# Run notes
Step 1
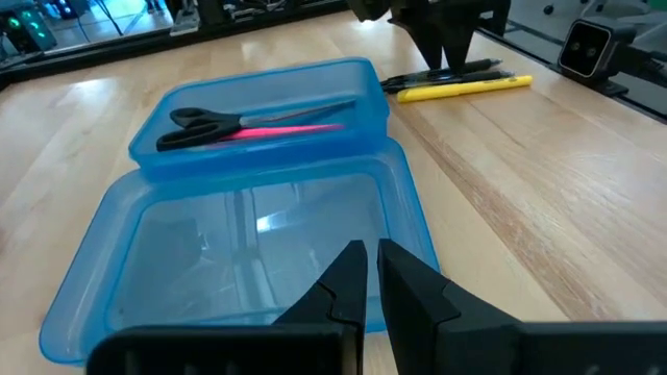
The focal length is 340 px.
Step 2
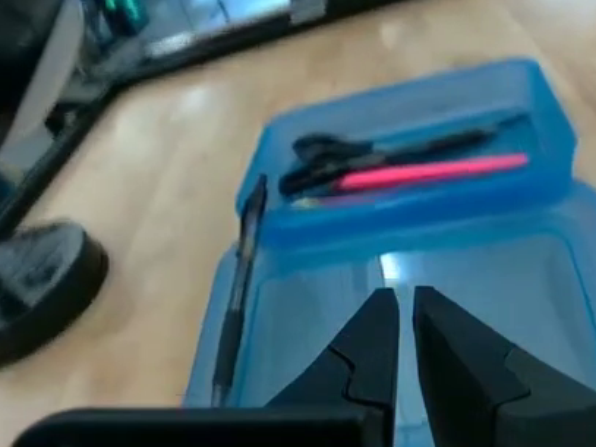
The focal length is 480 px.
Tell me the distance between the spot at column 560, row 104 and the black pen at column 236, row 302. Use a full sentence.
The direct distance between the spot at column 560, row 104 and the black pen at column 236, row 302 works out to 251 millimetres.
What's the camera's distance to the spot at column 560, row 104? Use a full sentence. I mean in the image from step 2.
The spot at column 560, row 104 sits 305 millimetres from the camera.
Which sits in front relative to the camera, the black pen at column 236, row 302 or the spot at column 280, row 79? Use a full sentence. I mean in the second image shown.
From the camera's viewpoint, the closer of the black pen at column 236, row 302 and the spot at column 280, row 79 is the black pen at column 236, row 302.
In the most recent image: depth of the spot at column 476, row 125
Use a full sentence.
From where the picture was taken, the spot at column 476, row 125 is about 341 millimetres away.
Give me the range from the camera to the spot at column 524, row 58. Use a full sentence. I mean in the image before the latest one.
In camera coordinates, the spot at column 524, row 58 has a depth of 378 millimetres.
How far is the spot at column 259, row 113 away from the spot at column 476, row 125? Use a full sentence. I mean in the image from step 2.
The distance from the spot at column 259, row 113 to the spot at column 476, row 125 is 234 millimetres.
